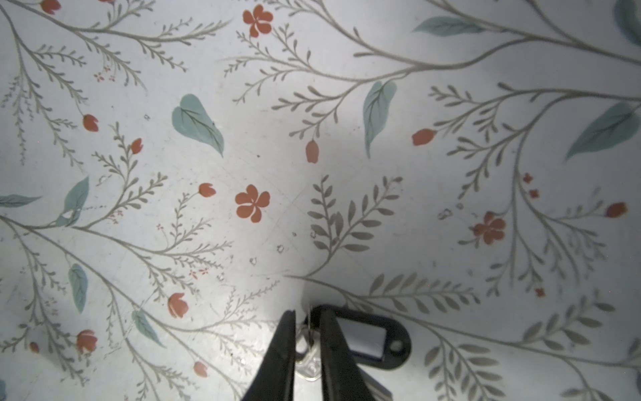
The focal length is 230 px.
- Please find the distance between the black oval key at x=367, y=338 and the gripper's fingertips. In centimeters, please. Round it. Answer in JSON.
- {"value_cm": 3}
